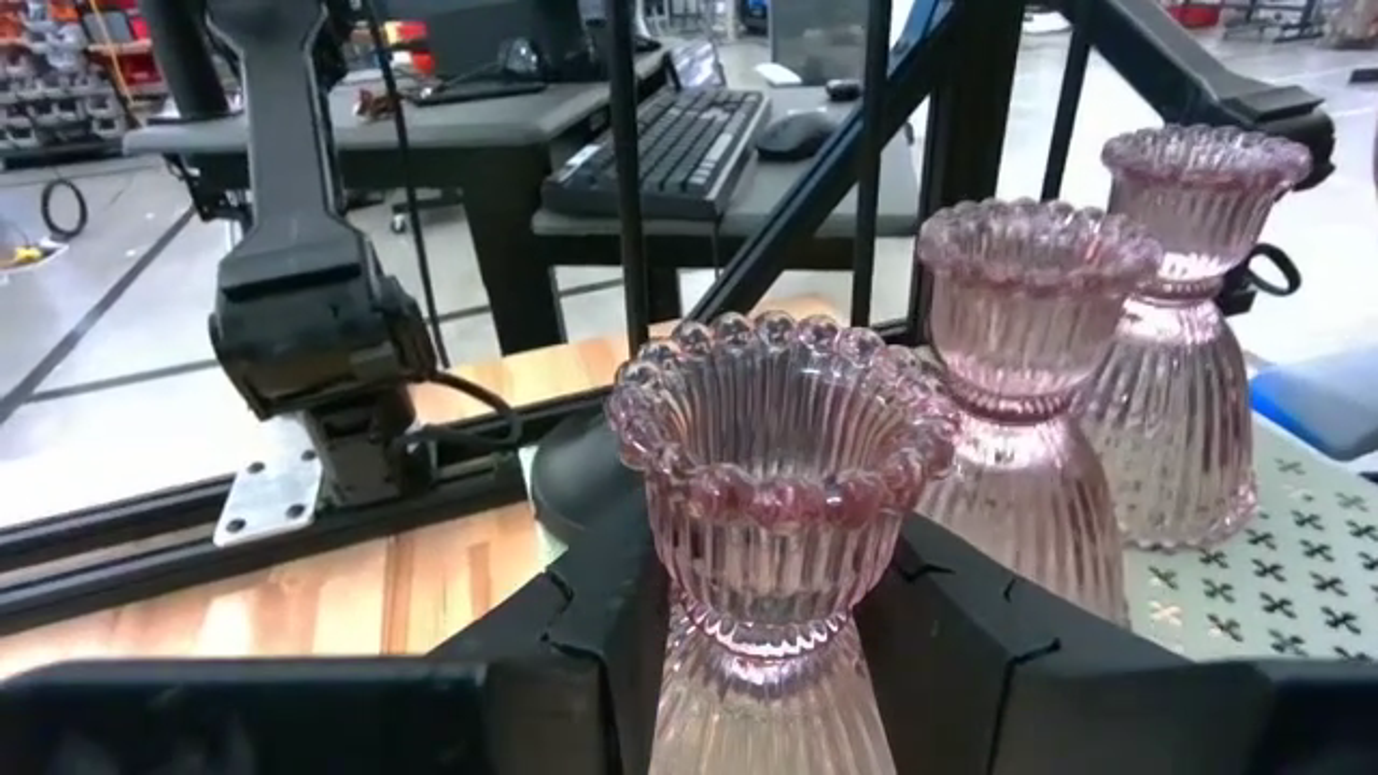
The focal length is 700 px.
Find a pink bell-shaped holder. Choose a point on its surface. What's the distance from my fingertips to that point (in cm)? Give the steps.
Where the fingertips would meet: pixel (759, 516), depth: about 11.0 cm
Pink bell-shaped holder: pixel (1202, 179), depth: about 14.6 cm
Forward = object depth - fingertip depth = 14.6 - 11.0 = 3.6 cm
Right of the fingertips: about 9.7 cm
Down from the fingertips: about -6.4 cm
Total distance = sqrt(forward^2 + right^2 + down^2) = sqrt(3.6^2 + 9.7^2 + (-6.4)^2) = 12.2 cm
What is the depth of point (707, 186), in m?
0.603
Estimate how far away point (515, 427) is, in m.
0.437
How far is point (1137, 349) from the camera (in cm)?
17.0
